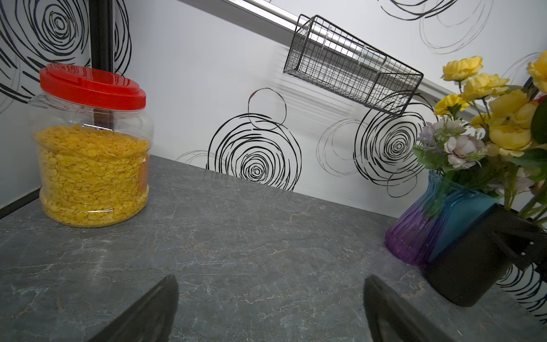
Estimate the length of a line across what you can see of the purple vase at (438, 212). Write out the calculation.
Physical span ≈ 22.0 cm
Edge pixels: (404, 261), (458, 184)
Apparent span = √((458 − 404)² + (261 − 184)²) = 94 px
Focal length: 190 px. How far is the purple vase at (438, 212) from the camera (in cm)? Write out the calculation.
Distance = focal length × physical span ÷ apparent span = 190 × 22.0 ÷ 94 = 44.5 cm
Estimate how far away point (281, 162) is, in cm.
65.1
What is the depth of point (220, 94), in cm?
55.3
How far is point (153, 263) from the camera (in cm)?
28.1
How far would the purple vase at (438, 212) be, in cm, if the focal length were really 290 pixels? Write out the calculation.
Distance = focal length × physical span ÷ apparent span = 290 × 22.0 ÷ 94 = 67.9 cm
